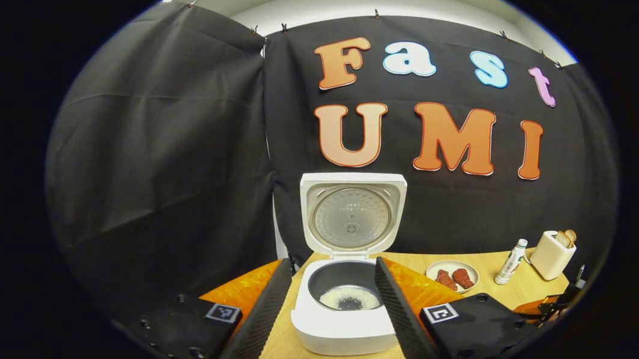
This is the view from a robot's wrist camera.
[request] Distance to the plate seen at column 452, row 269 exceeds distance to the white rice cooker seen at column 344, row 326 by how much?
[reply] 11.2 in
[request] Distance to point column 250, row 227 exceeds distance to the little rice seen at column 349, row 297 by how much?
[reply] 17.6 in
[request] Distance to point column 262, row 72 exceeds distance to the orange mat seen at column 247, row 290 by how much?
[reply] 32.5 in
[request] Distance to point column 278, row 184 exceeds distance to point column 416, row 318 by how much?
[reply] 38.9 in
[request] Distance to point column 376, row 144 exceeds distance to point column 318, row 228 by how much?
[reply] 11.1 in
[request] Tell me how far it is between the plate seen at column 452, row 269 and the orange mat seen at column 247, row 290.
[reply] 28.4 in
